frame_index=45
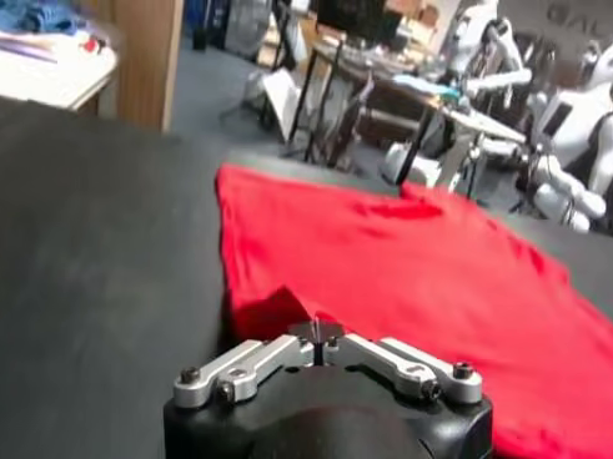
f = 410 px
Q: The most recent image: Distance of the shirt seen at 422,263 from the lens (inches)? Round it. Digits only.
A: 21
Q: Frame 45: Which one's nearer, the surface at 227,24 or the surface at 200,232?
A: surface at 200,232
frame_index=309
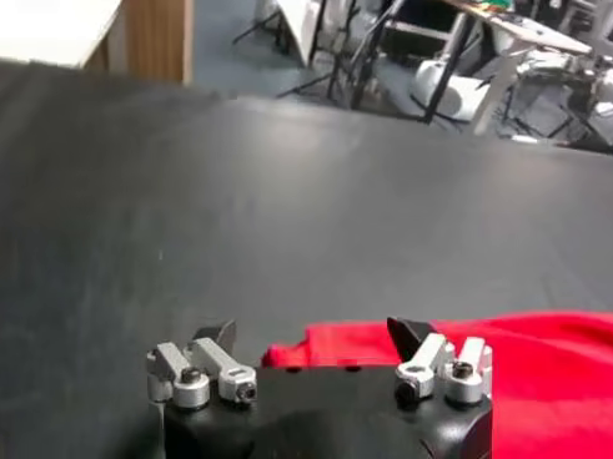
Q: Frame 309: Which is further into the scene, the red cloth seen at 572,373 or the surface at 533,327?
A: surface at 533,327
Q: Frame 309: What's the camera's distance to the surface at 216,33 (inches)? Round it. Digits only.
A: 122
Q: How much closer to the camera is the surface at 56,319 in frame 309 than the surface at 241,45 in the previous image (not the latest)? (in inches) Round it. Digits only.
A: 215
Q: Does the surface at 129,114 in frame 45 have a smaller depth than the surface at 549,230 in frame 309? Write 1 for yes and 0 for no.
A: 0
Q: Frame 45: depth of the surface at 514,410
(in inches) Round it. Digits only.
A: 13
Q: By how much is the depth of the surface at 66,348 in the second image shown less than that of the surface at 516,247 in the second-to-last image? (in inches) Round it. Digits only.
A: 17
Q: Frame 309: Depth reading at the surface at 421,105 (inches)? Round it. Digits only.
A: 116
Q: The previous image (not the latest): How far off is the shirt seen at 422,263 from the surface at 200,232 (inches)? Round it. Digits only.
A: 11
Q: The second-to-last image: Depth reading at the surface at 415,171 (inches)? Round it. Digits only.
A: 116
